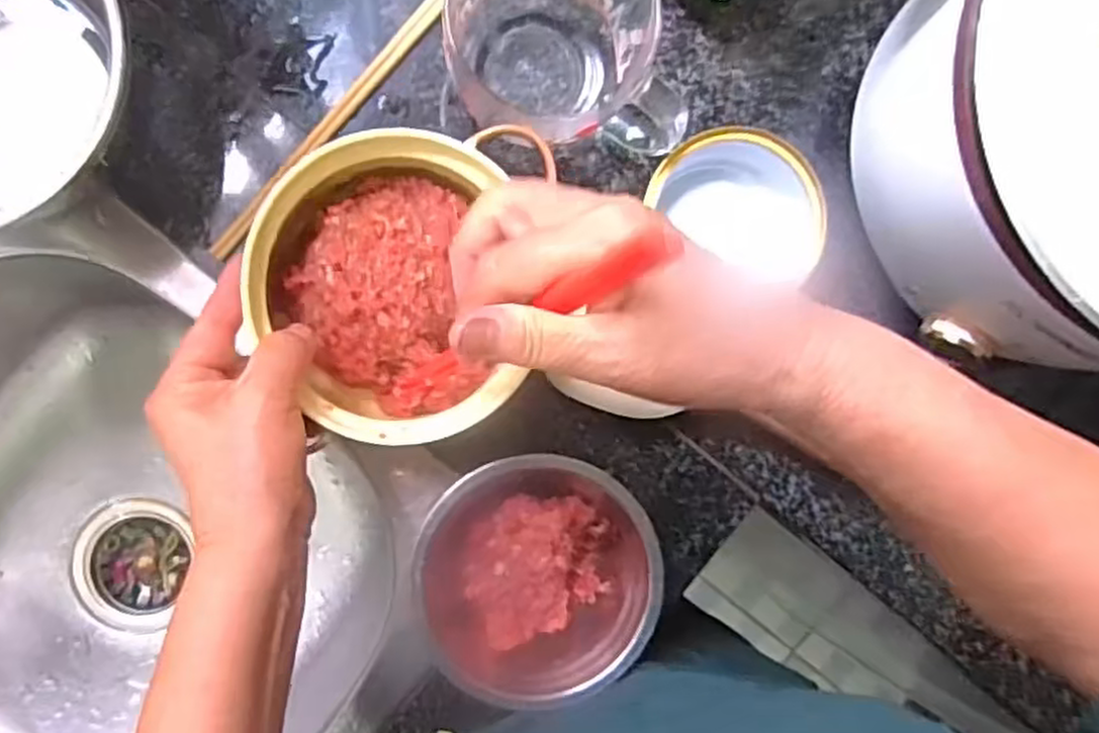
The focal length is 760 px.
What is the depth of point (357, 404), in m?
0.351
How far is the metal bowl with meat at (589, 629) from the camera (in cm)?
42.6
